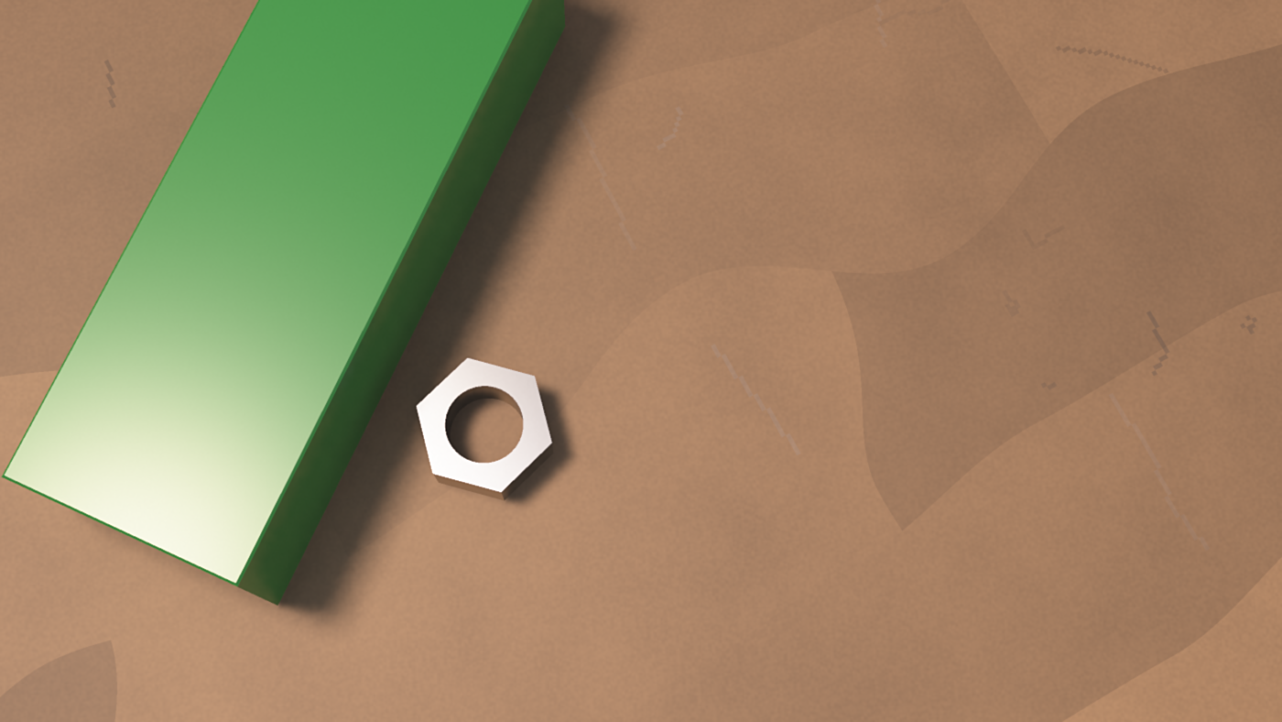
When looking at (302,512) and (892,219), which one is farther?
(892,219)

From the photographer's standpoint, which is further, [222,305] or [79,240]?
[79,240]

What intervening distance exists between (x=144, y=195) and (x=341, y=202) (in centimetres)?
5.2

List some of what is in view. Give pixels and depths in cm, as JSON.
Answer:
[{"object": "nut", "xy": [471, 389], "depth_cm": 28.6}]

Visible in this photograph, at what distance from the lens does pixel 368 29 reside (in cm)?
27.3

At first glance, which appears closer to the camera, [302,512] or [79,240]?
[302,512]

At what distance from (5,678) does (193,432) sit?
0.194ft

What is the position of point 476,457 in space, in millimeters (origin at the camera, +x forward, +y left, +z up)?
(293, 27, -16)

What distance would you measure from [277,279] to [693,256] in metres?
0.073

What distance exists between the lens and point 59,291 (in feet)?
0.975

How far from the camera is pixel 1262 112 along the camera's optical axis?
1.013 ft

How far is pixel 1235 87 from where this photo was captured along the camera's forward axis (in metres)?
0.310

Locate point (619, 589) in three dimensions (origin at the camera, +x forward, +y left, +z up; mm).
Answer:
(289, 3, -37)

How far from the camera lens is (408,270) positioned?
27.3 cm

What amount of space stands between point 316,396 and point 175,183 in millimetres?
39

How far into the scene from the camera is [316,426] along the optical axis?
260 millimetres

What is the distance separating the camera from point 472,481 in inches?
11.09

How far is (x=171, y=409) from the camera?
26.0 cm
